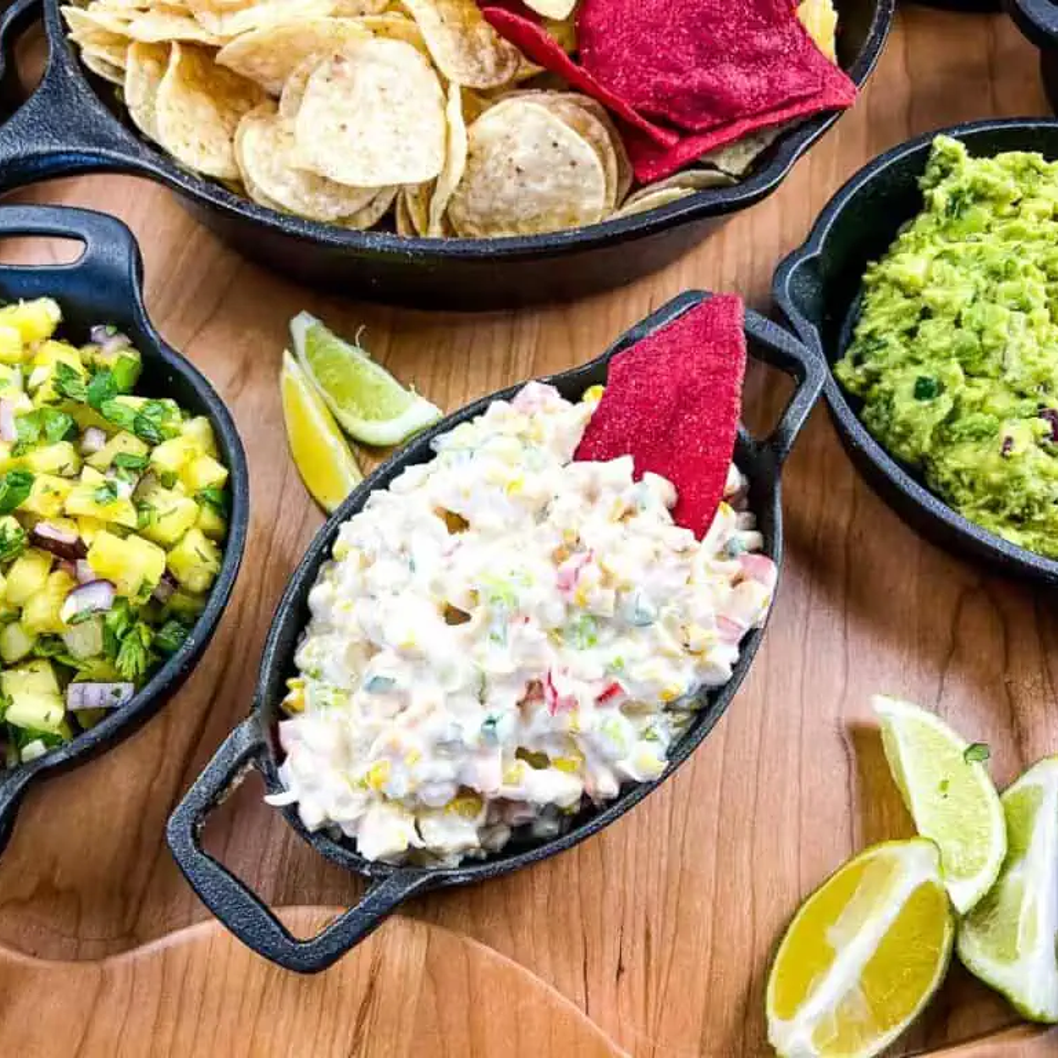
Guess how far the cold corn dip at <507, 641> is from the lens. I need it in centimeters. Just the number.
37.1
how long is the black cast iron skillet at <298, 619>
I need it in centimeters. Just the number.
18.5
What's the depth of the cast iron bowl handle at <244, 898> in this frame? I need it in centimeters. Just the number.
36.8
